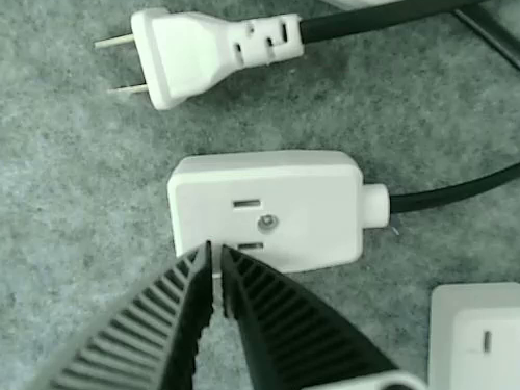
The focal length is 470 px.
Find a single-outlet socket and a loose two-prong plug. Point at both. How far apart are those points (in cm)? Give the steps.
Single-outlet socket: at (278, 208), depth ≈ 11.9 cm
Loose two-prong plug: at (205, 45), depth ≈ 10.9 cm
Difference across the image ≈ 4.2 cm
Depth difference = 11.9 − 10.9 = 1.0 cm
Distance = √(difference across the image² + depth difference²) = √(4.2² + 1.0²) = 4.3 cm
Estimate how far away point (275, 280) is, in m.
0.107
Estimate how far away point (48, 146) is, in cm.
13.2
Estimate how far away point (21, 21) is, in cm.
12.4
